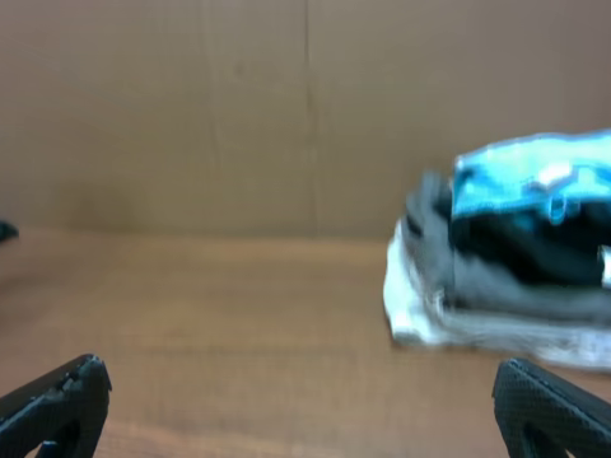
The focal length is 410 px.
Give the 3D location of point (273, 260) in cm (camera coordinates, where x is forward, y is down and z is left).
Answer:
(60.0, 4.5, 4.7)

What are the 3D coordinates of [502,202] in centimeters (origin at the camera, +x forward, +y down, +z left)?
(39.7, -2.5, -18.8)

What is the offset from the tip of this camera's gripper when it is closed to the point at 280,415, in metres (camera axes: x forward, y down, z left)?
(0.243, 0.118, 0.019)

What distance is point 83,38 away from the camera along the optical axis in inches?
23.81

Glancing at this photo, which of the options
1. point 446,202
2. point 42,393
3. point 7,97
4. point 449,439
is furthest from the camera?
point 7,97

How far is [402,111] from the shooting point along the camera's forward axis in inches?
23.19

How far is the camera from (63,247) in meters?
0.67

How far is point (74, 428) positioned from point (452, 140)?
59.8 centimetres

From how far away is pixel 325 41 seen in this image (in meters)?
0.57

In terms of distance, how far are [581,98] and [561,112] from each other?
0.091ft

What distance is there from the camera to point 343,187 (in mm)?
643

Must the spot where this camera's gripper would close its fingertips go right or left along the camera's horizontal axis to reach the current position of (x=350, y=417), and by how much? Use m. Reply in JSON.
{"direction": "right", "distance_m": 0.038}

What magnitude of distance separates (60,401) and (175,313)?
42.2 cm

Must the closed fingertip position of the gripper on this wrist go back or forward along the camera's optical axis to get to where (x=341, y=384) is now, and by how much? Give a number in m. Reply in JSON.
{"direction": "forward", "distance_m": 0.273}

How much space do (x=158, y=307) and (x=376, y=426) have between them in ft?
0.96

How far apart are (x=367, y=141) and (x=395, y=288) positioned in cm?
23.8

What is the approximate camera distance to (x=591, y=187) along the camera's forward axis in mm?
364

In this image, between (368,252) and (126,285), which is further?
(368,252)

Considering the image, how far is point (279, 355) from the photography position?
40.7cm

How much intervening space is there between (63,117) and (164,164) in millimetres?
182

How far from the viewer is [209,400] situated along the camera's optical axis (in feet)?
1.16

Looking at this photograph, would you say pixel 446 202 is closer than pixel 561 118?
Yes

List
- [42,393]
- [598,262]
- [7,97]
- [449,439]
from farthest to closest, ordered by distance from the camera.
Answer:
[7,97], [598,262], [449,439], [42,393]

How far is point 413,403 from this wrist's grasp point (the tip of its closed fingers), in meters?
0.29

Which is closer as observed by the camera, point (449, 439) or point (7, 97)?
point (449, 439)

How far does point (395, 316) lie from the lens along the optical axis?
42.6cm

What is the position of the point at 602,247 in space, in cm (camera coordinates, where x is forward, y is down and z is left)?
(38.3, 1.7, -27.5)
